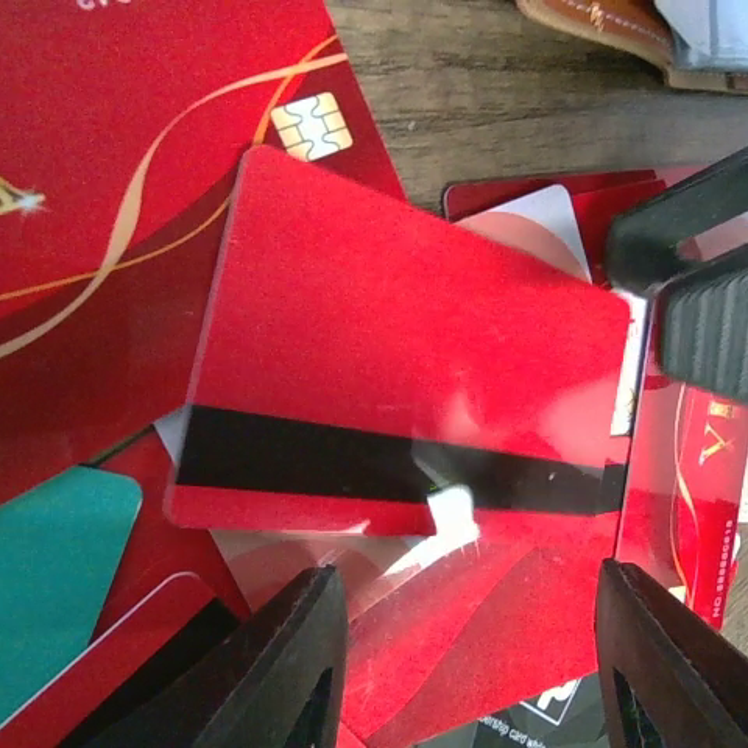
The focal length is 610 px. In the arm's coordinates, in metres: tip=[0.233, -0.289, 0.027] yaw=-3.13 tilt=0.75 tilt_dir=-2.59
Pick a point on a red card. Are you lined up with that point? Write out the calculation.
Red card: pixel (98, 179)
Spot straight below the gripper: (415, 571)
Gap right in the image ≈ -0.046 m
Gap up in the image ≈ 0.062 m
Image right, in the arm's axes = (cos(yaw), sin(yaw)) = (cos(-3.13), sin(-3.13)) = (-1.000, -0.012)
Image up, in the arm's axes = (-sin(yaw), cos(yaw)) = (0.012, -1.000)
Move = gap right × image right + gap up × image up = -0.046 × (-1.000, -0.012) + 0.062 × (0.012, -1.000) = (0.047, -0.061) m
Target = tip + move = (0.233, -0.289) + (0.047, -0.061) = (0.280, -0.350) m
Distance to move = √(0.047² + (-0.061)²) = 0.077 m
Lined up (within 0.02 m)? 0.077 ≥ 0.02, so no
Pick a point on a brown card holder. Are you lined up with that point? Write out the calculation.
Brown card holder: pixel (633, 27)
Spot straight below the gripper: (415, 571)
Gap right in the image ≈ 0.035 m
Gap up in the image ≈ 0.097 m
Image right, in the arm's axes = (cos(yaw), sin(yaw)) = (cos(-3.13), sin(-3.13)) = (-1.000, -0.012)
Image up, in the arm's axes = (-sin(yaw), cos(yaw)) = (0.012, -1.000)
Move = gap right × image right + gap up × image up = 0.035 × (-1.000, -0.012) + 0.097 × (0.012, -1.000) = (-0.034, -0.097) m
Target = tip + move = (0.233, -0.289) + (-0.034, -0.097) = (0.199, -0.386) m
Distance to move = √((-0.034)² + (-0.097)²) = 0.103 m
Lined up (within 0.02 m)? 0.103 ≥ 0.02, so no
